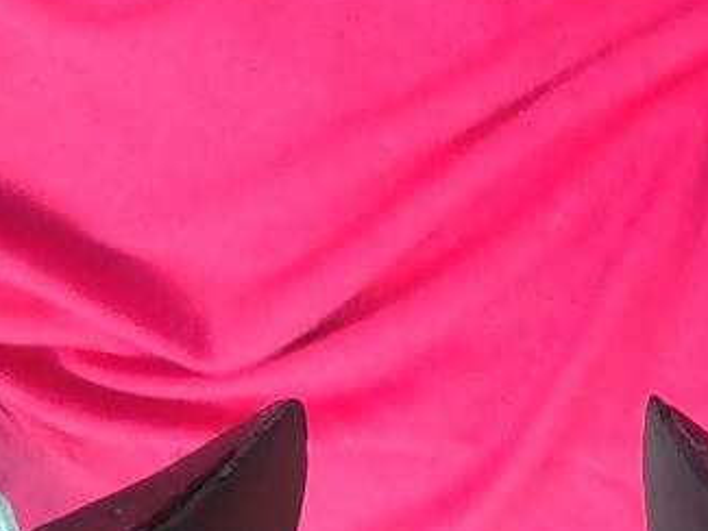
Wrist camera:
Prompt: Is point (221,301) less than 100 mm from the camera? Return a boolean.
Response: False

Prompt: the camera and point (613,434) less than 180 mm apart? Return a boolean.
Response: False

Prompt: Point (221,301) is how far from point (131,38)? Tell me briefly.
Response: As the crow flies, point (131,38) to point (221,301) is 90 mm.

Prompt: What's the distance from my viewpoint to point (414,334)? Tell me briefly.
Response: Point (414,334) appears at a camera distance of 262 mm.

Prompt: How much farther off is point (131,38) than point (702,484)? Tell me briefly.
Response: Seen from the camera, point (131,38) lies further off than point (702,484) by about 185 mm.

